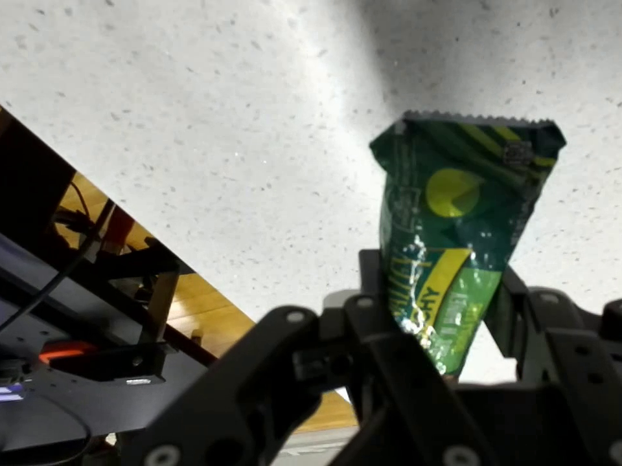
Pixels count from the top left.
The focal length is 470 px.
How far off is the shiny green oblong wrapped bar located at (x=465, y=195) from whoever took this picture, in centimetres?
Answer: It's about 12 centimetres away.
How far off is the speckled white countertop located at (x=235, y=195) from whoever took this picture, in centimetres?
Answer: It's about 24 centimetres away.
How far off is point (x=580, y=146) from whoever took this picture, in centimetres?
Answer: It's about 21 centimetres away.
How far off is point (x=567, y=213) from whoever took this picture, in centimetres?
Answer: It's about 24 centimetres away.
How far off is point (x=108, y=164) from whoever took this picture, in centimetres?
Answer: It's about 23 centimetres away.
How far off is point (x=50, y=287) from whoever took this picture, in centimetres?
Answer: It's about 33 centimetres away.
